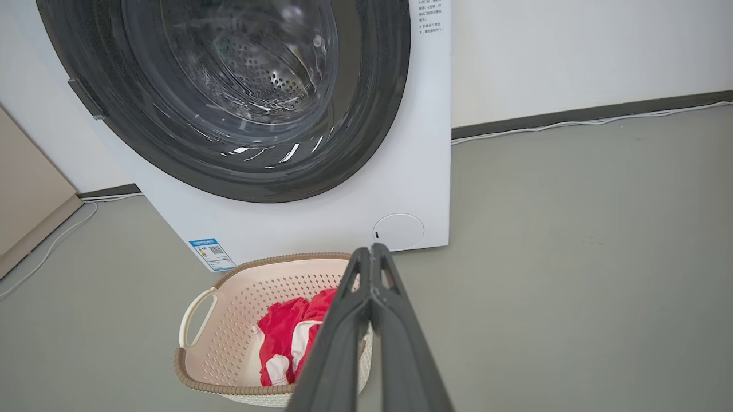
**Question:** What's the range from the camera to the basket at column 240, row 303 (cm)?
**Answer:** 57.6

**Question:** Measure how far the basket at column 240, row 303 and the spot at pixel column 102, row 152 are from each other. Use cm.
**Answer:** 116.5

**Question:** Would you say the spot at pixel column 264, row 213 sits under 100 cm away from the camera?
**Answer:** yep

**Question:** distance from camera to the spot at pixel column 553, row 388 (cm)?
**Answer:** 42.8

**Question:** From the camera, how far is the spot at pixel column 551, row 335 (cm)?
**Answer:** 49.0

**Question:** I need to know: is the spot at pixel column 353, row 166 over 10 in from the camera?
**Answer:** yep

